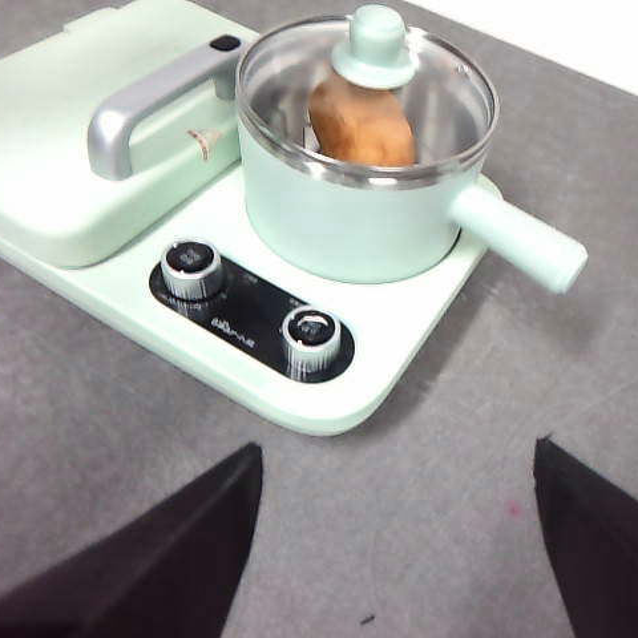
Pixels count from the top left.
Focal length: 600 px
**Question:** Q: in the tool frame, how should the end effector translate to align with the lid at x=449, y=103?
**Answer:** Approximately 0.034 meters to the right and 0.061 meters up.

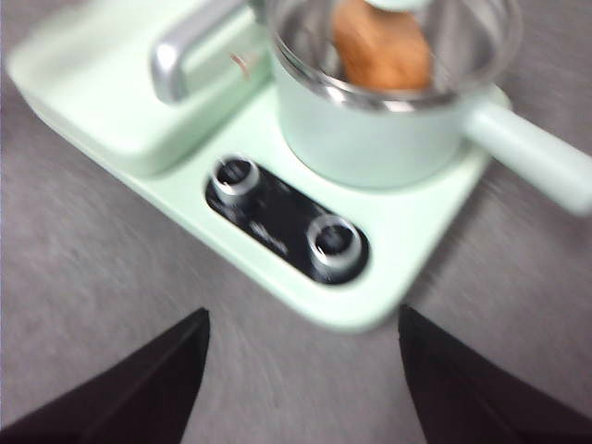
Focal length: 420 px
**Question:** Q: in the tool frame, how should the end effector translate to align with the lid at x=474, y=36?
**Answer:** Approximately 0.116 meters to the right and 0.086 meters up.

